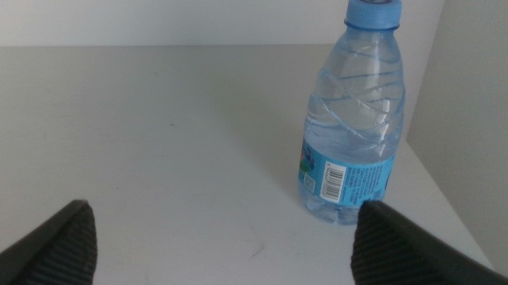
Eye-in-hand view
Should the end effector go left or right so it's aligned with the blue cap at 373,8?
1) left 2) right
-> 2
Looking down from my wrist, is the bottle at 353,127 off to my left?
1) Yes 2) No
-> 2
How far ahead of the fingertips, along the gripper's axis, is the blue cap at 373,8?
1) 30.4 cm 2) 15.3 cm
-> 2
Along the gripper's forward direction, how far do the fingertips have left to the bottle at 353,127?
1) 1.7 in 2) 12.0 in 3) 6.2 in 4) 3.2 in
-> 3
